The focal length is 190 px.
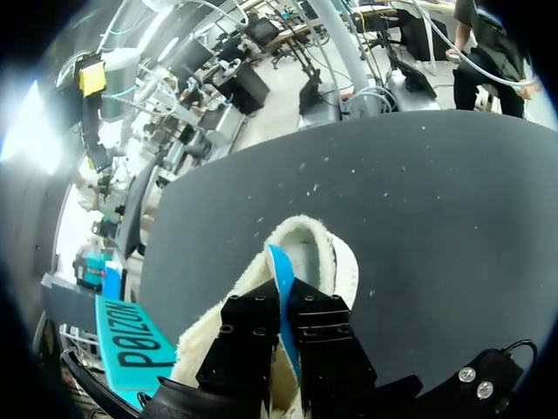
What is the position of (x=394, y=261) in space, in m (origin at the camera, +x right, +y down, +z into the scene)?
(0.091, 0.038, 0.130)

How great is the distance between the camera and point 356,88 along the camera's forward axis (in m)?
0.727

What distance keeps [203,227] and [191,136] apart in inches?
86.23

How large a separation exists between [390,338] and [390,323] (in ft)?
0.045

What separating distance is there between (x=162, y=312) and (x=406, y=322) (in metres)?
0.425

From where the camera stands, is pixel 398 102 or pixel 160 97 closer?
pixel 398 102

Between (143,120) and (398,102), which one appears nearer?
(398,102)

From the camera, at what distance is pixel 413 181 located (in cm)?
14.0

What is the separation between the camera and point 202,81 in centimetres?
150.2

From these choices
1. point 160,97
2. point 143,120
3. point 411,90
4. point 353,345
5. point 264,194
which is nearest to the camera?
point 353,345

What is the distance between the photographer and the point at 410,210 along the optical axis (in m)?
0.135

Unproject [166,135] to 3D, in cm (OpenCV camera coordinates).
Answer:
(-231.6, -154.5, 282.3)

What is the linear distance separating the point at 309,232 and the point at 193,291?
0.230 m

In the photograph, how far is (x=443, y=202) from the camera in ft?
0.387

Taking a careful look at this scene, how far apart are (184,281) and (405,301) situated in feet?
1.059

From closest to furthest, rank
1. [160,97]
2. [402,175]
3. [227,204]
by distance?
[402,175] < [227,204] < [160,97]

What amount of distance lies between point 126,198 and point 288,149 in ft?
6.381

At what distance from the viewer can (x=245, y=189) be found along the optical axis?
0.263 m

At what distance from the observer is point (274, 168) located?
0.246 metres

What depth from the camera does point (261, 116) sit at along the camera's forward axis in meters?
1.754

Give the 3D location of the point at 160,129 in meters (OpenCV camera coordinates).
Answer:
(-2.355, -1.621, 2.656)

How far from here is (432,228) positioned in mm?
119

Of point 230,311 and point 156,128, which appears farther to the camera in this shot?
point 156,128
